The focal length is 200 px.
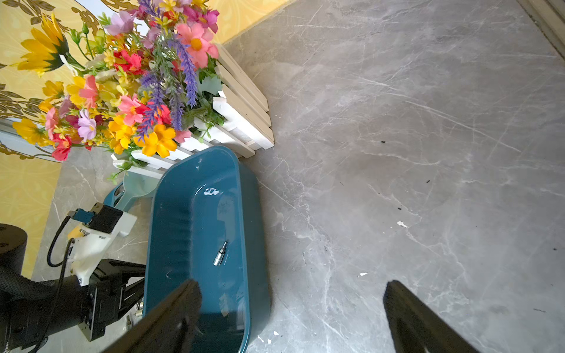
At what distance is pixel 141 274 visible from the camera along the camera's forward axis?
0.306 m

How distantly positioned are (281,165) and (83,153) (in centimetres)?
70.1

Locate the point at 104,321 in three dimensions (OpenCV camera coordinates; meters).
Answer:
(-0.236, 0.172, 0.253)

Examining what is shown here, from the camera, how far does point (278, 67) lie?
36.7cm

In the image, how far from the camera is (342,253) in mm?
240

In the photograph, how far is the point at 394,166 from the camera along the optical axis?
0.242 meters

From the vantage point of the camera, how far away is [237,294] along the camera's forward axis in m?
0.277

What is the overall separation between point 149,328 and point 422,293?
0.763ft

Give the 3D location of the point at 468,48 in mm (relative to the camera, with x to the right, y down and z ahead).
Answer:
(218, -146, 241)

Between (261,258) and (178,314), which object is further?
(261,258)

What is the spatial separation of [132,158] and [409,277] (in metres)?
0.378

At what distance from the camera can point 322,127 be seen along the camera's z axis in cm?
29.6

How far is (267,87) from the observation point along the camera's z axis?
0.366 metres

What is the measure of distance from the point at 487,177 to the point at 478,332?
0.445ft

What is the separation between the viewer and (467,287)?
0.615 feet

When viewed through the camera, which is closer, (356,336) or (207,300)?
(356,336)
